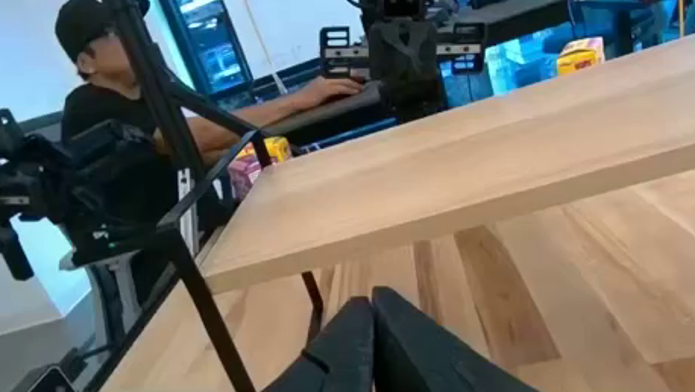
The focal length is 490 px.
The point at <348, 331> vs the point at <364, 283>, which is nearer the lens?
The point at <348, 331>
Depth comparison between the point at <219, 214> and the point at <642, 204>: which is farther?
The point at <219, 214>
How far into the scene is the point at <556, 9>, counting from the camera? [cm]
110.2 cm
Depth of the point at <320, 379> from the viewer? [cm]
6.4 cm
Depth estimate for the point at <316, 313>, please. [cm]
46.8 cm
